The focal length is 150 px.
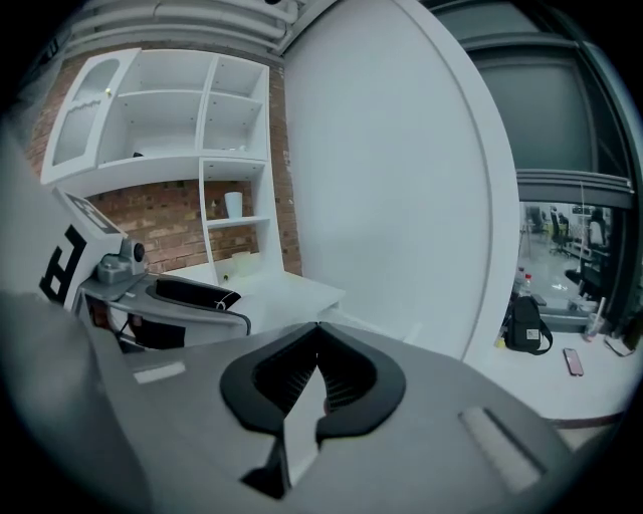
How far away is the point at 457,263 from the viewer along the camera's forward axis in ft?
1.42

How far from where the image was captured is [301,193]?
975 millimetres

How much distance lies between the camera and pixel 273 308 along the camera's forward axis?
1.164ft

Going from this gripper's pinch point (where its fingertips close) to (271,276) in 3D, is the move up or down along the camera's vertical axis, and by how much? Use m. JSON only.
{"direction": "down", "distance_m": 0.048}

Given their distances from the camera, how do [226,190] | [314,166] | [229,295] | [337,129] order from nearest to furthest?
[229,295]
[337,129]
[226,190]
[314,166]

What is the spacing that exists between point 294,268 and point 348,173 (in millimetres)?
731

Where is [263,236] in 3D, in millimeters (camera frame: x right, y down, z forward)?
(-282, -77, 714)

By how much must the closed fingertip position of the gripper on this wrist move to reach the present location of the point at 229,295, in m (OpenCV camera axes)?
(-0.099, -0.003, 0.049)

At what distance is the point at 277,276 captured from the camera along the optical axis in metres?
0.60

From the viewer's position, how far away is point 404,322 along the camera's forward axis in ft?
2.05

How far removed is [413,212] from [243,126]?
983 mm

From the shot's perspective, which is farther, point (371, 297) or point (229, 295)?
point (371, 297)

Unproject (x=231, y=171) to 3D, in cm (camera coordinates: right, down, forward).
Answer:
(-40.2, -36.3, 57.4)

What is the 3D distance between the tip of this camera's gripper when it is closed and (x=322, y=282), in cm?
90.5

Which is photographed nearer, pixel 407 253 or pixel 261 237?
pixel 407 253

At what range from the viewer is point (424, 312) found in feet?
1.80

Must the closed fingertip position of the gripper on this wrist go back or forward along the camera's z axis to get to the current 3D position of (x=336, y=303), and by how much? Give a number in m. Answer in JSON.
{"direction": "forward", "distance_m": 0.320}

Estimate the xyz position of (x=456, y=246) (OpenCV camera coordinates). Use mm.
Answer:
(474, -20, 427)

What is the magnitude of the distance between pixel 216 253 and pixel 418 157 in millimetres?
1045

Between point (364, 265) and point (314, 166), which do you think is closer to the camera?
point (364, 265)

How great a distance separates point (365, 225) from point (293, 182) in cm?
64.0

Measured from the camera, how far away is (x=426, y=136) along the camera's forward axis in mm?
404

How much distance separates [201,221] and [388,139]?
973 millimetres

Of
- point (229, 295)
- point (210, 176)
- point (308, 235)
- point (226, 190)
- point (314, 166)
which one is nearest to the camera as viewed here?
point (229, 295)

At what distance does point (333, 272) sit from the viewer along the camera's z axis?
2.980 feet

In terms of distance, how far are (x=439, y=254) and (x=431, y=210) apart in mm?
165

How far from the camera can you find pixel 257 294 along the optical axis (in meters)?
0.44
